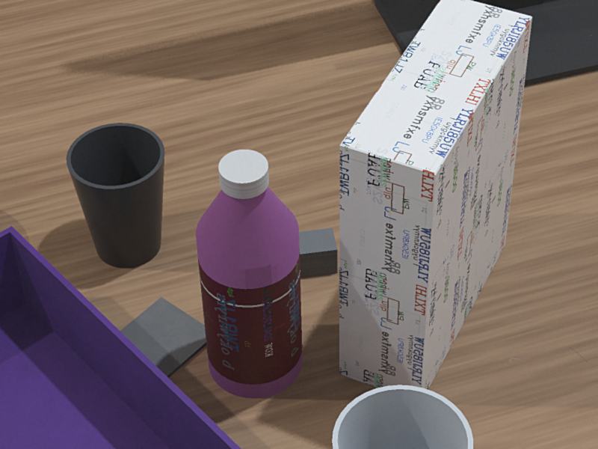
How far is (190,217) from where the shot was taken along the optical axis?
1.098 m

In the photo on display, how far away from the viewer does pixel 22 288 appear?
1.025 metres

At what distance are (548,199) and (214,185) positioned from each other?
259 millimetres

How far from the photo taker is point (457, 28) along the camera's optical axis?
914 millimetres

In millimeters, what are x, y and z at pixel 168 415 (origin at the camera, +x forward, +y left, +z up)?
(912, 83, -121)

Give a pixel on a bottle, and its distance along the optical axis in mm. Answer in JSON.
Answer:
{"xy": [250, 281], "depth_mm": 892}

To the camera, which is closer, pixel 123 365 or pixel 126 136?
pixel 123 365

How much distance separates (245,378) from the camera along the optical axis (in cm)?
95.9

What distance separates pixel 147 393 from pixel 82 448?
62mm

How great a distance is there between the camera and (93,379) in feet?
3.227

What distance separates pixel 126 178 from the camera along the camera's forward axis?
1.066 m

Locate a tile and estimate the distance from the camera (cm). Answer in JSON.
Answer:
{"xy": [166, 335], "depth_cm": 101.0}

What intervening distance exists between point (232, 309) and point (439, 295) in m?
0.132

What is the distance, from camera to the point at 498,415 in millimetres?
959

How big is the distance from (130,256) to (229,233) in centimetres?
19.1

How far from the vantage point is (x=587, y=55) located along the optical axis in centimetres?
121.3

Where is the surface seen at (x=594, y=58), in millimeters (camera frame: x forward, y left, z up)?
(1210, -249, 139)

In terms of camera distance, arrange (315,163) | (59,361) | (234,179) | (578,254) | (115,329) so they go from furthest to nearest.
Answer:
(315,163) > (578,254) > (59,361) > (115,329) > (234,179)

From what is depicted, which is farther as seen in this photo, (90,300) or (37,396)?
(90,300)
